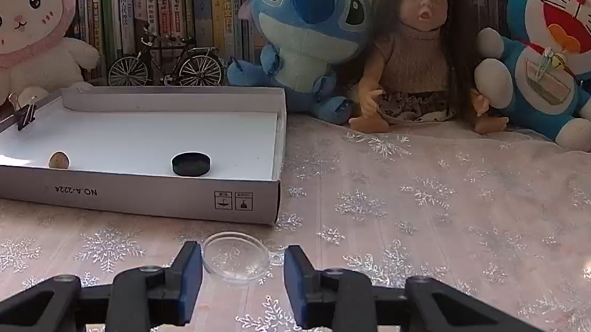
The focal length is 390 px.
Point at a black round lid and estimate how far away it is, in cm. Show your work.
Pixel: (186, 163)
Opposite edges: (172, 164), (210, 164)
Span in the image = 210 - 172 = 38 px
Physical span ≈ 3.3 cm
Depth = focal length · physical span / span in the image = 390 · 3.3 / 38 = 33.9 cm
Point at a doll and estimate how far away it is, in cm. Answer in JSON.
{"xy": [420, 63], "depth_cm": 43.6}
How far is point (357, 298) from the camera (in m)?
0.081
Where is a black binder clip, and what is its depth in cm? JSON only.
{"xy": [25, 115], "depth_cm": 40.8}
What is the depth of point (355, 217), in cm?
28.2
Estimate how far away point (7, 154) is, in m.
0.370
